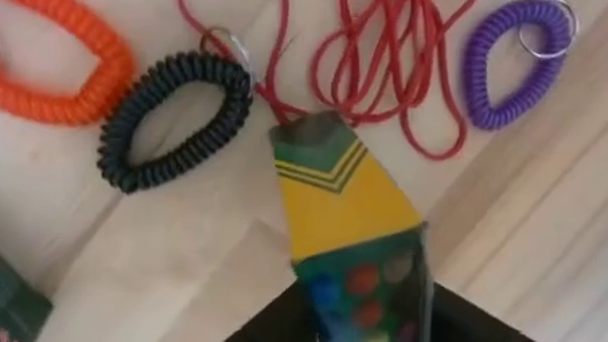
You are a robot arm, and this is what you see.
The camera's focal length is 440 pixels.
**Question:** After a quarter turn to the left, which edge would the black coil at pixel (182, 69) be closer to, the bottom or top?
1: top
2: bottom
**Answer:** 2

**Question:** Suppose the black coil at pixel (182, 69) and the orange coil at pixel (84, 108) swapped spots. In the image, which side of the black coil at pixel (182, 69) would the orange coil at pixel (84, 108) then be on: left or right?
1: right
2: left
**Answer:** 1

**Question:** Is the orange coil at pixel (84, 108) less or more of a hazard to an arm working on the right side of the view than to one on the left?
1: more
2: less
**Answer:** 2

